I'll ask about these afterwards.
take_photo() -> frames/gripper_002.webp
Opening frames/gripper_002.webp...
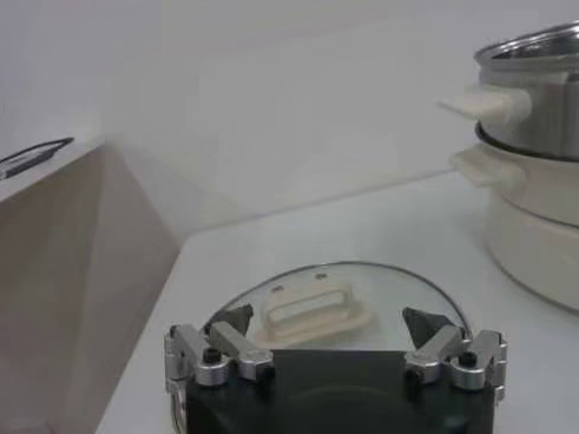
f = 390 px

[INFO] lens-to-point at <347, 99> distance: 618 millimetres.
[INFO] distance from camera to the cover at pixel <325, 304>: 354 millimetres.
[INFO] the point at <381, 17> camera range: 570 millimetres.
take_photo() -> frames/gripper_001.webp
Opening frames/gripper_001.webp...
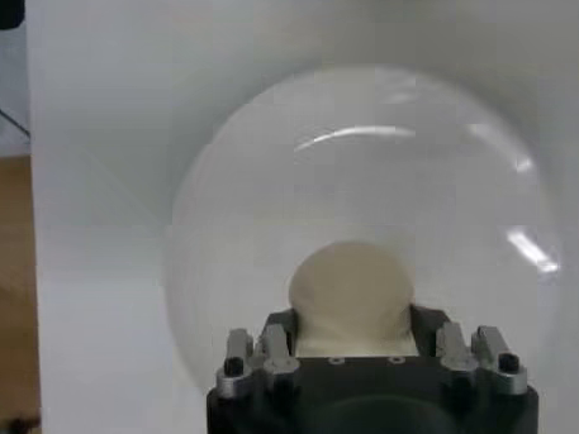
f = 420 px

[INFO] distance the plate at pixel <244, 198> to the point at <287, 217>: 35 millimetres.
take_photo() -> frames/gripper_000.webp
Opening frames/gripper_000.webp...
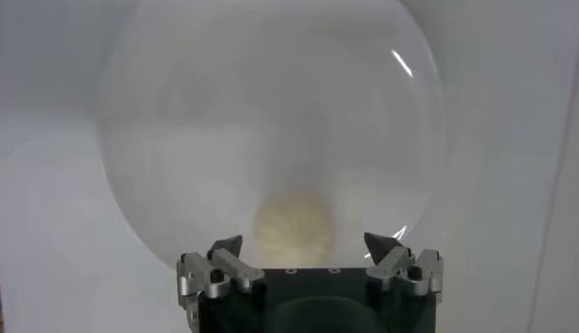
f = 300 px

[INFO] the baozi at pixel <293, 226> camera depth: 301 millimetres.
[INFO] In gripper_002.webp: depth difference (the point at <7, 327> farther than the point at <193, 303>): 292 millimetres.
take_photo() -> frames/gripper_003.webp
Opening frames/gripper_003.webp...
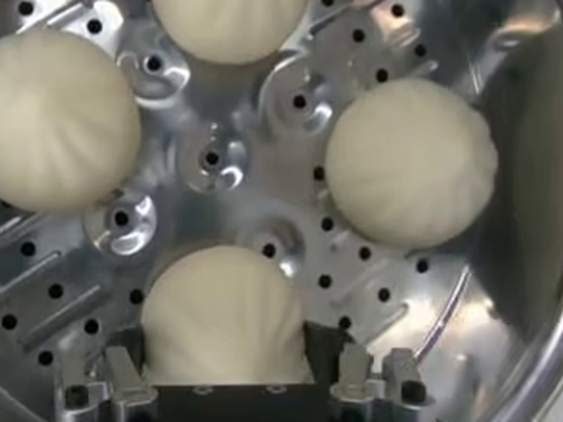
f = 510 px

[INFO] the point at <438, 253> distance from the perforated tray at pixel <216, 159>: 116 millimetres.
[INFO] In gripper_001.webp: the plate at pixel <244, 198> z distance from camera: 320 millimetres.
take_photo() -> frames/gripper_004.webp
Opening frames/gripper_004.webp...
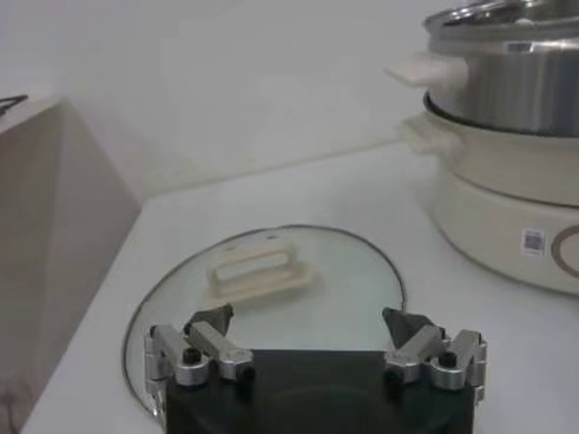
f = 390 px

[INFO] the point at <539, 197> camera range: 299 millimetres.
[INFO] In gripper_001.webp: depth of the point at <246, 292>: 329 millimetres.
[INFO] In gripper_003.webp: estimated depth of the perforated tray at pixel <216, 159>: 241 millimetres.
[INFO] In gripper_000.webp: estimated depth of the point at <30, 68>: 249 millimetres.
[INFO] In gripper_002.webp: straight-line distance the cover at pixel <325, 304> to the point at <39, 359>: 746 millimetres.
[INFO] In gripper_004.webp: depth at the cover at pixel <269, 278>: 372 millimetres.
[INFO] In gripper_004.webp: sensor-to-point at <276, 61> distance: 613 millimetres.
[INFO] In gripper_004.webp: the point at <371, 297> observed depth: 375 millimetres.
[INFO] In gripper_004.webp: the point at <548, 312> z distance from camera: 319 millimetres.
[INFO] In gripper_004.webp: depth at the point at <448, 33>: 305 millimetres.
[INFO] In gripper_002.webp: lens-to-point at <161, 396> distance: 366 millimetres.
